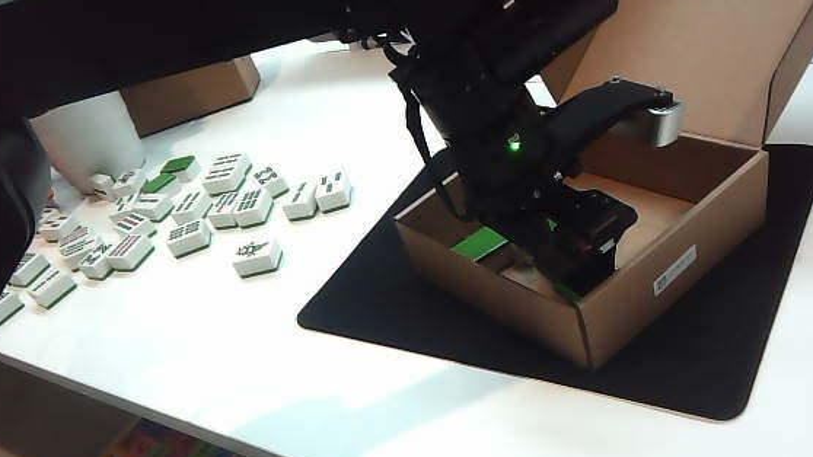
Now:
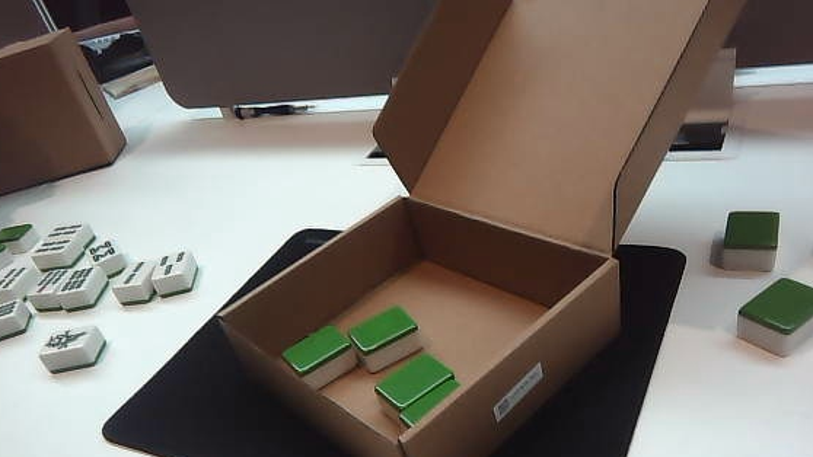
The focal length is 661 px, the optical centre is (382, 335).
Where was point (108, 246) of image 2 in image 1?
[270, 171]
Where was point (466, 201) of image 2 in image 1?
hidden
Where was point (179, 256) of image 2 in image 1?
[337, 176]
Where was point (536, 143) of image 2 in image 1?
[685, 48]
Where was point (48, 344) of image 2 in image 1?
[238, 253]
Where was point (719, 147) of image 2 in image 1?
out of view
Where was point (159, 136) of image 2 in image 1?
[289, 70]
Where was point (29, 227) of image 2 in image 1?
[193, 158]
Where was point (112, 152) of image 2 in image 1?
[251, 87]
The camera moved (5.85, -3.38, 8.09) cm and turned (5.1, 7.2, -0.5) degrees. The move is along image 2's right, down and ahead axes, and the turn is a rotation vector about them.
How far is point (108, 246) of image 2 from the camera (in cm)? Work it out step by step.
Same point in image 1: (270, 171)
Lens distortion: small
With the camera's turn undone = (270, 171) rotated by (-5.1, -7.2, 0.5) degrees = (186, 227)
Disparity in x = 186 − 108 = 78 px
Pixels from centre = 186 − 382 = -196 px
Depth = (focal length × move right − pixels from centre × move ahead) ÷ disparity = (661 × 5.85 − (-196) × 8.09) ÷ 78 = (3866.85 − (-1585.64)) ÷ 78 = 5452.49 ÷ 78 = 69.9 cm
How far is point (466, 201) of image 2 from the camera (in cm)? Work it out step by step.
Same point in image 1: hidden, so can't triangulate
Depth by eye ≈ 51.3 cm
